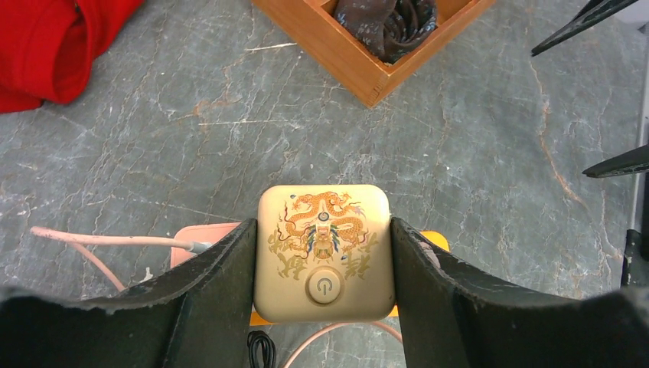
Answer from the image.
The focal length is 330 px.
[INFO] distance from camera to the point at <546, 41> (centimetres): 21.0
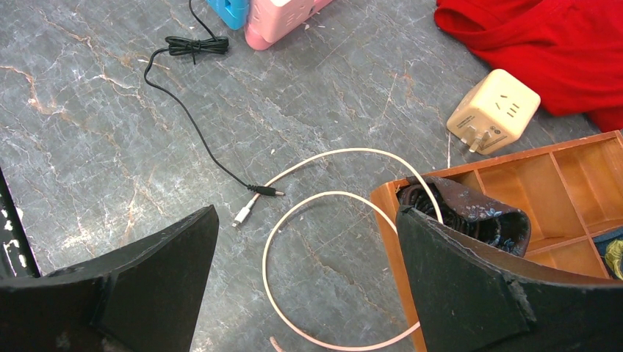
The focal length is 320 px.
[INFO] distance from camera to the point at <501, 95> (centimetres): 30.3
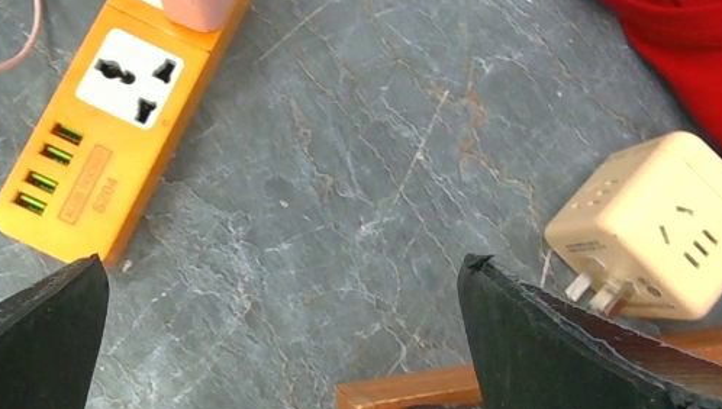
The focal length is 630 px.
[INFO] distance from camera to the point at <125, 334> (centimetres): 26.2
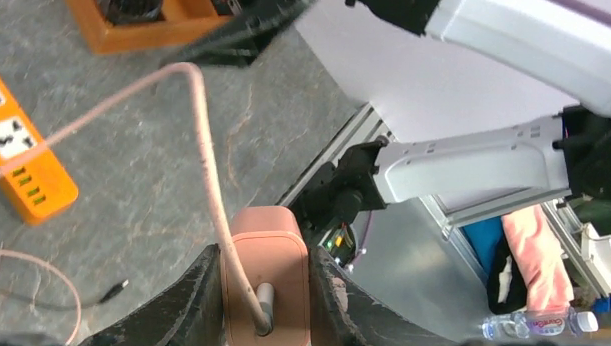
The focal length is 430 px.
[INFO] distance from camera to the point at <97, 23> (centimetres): 47.6
